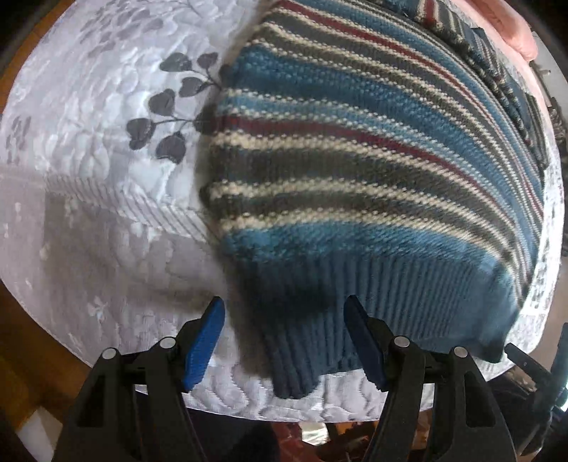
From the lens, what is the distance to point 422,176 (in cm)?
13.4

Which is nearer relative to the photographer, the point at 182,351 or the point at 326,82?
the point at 182,351

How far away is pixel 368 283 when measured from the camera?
138mm

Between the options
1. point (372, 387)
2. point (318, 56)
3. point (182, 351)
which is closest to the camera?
point (182, 351)

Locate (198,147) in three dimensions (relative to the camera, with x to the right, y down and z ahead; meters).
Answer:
(-0.054, -0.060, 0.122)

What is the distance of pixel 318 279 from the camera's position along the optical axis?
0.132m

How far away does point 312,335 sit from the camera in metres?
0.129

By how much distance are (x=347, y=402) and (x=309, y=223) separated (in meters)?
0.152

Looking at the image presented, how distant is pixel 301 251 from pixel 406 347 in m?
0.083

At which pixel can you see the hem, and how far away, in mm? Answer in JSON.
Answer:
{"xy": [318, 312], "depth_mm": 131}

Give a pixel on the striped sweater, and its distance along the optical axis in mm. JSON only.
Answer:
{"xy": [372, 148], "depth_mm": 129}

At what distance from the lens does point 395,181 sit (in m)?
0.133

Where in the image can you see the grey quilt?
(89, 213)

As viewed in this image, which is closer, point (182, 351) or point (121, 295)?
point (182, 351)

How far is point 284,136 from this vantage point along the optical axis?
0.405 feet

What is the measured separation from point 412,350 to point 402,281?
0.295 ft

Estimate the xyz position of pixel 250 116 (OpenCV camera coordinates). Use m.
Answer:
(-0.020, -0.076, 0.116)

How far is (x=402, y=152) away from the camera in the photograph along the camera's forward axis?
0.131 m

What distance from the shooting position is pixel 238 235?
12.5 cm

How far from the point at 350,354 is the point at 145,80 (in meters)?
0.260
